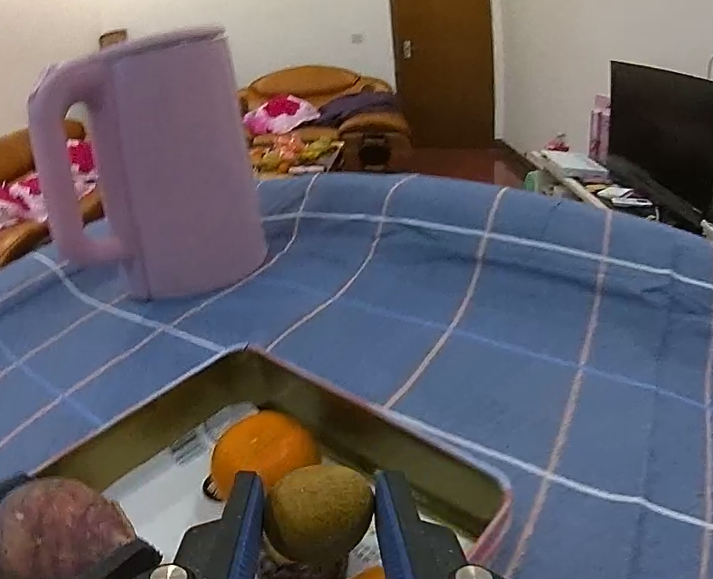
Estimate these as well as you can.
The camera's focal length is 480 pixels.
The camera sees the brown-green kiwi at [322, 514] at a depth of eleven centimetres.
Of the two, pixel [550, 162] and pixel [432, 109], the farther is pixel [432, 109].
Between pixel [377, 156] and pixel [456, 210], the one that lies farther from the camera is pixel [377, 156].
